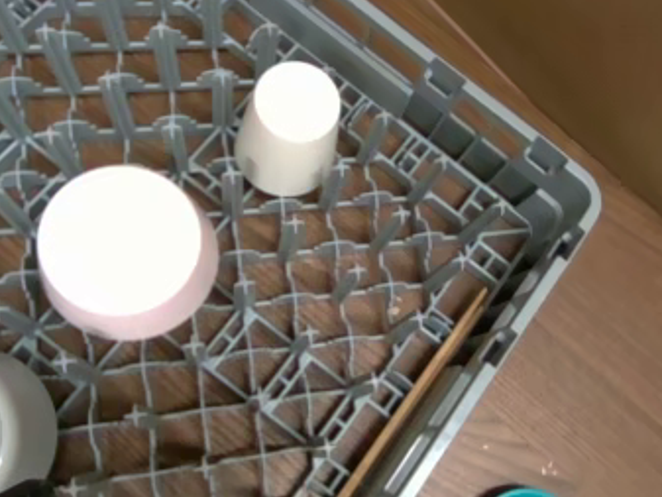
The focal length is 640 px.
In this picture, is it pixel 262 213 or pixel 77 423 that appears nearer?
pixel 77 423

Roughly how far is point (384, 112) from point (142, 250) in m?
0.24

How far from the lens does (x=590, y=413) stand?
1.710 ft

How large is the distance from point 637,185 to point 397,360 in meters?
0.29

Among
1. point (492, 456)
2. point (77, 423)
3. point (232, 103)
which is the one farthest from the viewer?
point (232, 103)

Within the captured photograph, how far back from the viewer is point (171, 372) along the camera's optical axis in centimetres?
46.9

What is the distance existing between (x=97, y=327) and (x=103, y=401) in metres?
0.08

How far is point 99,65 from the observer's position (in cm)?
53.5

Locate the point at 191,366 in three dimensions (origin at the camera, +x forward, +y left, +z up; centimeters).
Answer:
(47.1, 10.2, -8.7)

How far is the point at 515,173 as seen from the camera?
19.89 inches

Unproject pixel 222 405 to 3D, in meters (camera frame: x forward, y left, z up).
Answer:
(0.463, 0.078, -0.115)

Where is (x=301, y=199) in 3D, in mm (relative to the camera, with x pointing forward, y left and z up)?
(518, 23, 39)

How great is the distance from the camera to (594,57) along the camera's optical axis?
0.52m

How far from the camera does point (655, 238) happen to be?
0.58 meters

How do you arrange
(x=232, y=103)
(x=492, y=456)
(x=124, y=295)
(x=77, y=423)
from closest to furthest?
(x=124, y=295) → (x=77, y=423) → (x=492, y=456) → (x=232, y=103)

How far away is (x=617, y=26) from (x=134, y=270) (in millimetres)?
390

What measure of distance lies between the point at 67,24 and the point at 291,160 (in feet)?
0.78

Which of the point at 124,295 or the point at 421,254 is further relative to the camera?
the point at 421,254

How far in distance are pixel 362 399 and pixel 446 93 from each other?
0.791 feet

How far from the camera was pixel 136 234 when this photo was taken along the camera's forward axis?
1.353ft

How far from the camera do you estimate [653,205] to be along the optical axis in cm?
58.6

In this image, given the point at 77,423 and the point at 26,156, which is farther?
the point at 26,156

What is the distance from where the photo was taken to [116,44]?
529mm
